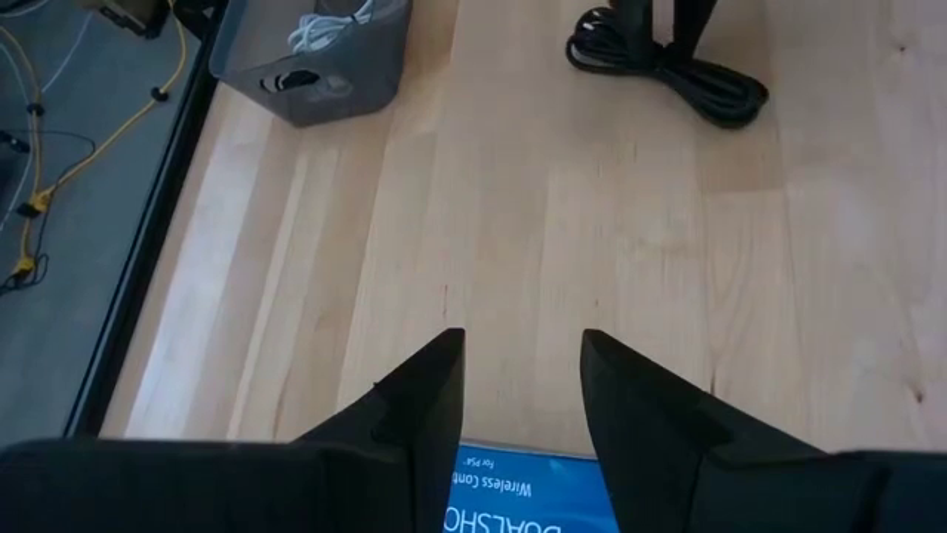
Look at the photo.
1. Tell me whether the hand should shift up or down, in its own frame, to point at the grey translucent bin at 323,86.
Up
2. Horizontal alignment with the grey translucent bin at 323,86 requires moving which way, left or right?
Left
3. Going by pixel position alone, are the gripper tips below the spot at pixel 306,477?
No
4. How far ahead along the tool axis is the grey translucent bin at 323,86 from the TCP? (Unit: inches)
13.1 inches
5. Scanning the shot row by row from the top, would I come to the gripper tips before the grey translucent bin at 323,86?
No
